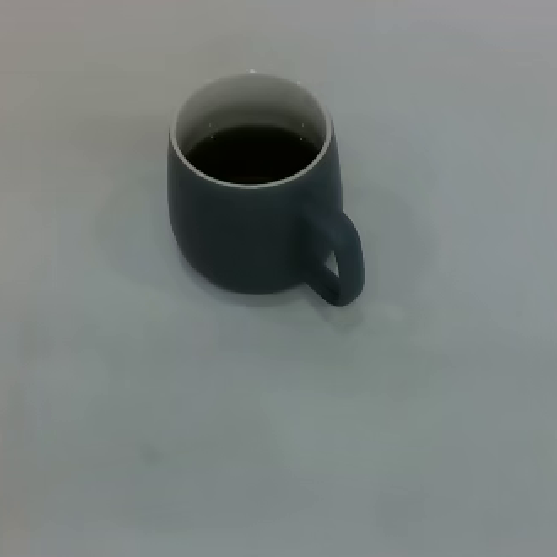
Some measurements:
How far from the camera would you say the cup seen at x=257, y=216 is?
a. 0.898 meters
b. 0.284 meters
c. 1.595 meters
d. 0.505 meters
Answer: d. 0.505 meters
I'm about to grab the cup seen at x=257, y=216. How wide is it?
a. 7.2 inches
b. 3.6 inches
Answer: b. 3.6 inches
